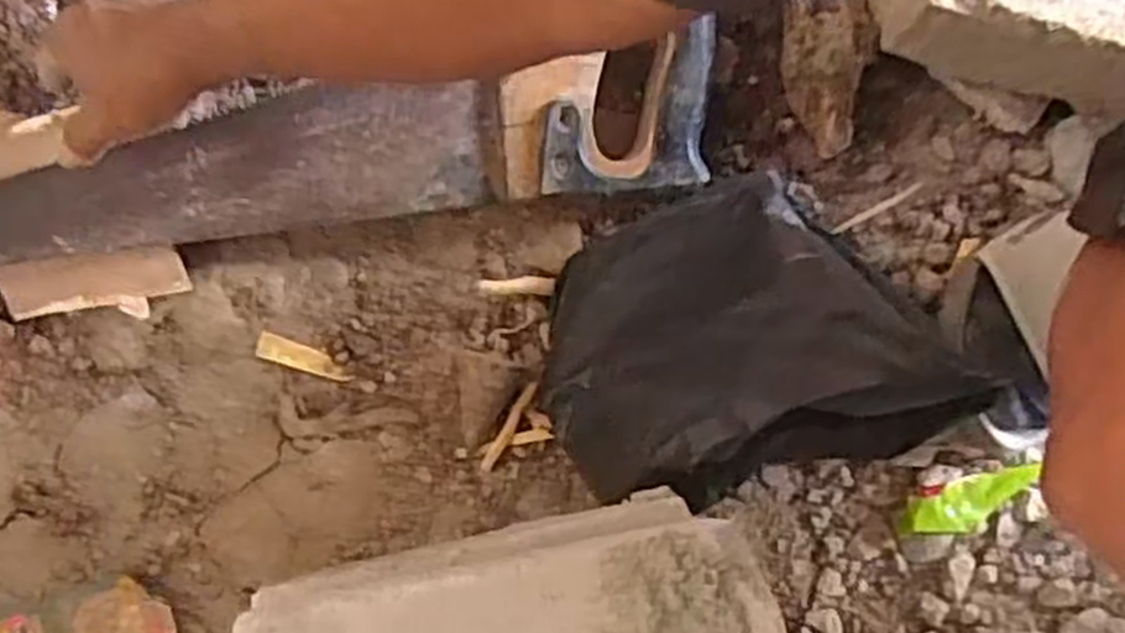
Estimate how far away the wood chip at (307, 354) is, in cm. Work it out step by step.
Edges: (255, 342), (350, 375)
Real size ≈ 6.1 cm
Apparent size = sqrt((350 - 255)^2 + (375 - 342)^2) = 101 px
Focal length ≈ 980 px
Distance = focal length * real size / apparent size = 980 * 6.1 / 101 = 59.2 cm
